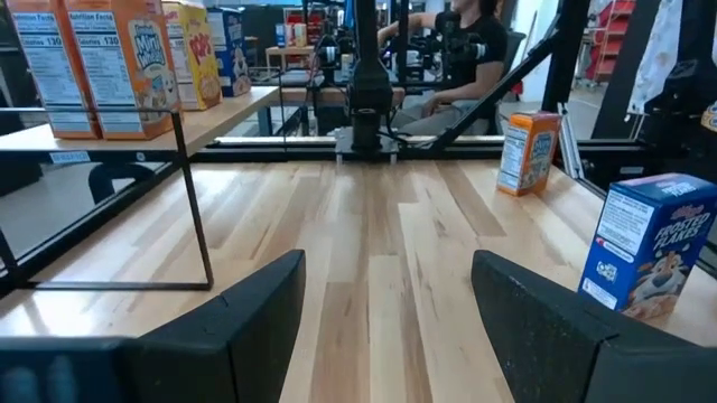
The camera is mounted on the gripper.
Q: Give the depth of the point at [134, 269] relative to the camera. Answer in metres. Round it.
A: 0.40 metres
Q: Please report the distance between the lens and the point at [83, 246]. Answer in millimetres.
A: 446 millimetres
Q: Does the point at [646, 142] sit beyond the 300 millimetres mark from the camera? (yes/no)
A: yes
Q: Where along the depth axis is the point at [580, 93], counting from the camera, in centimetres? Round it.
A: 477 centimetres
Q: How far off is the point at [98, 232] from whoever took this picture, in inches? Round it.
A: 19 inches
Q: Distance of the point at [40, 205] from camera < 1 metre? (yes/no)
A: no
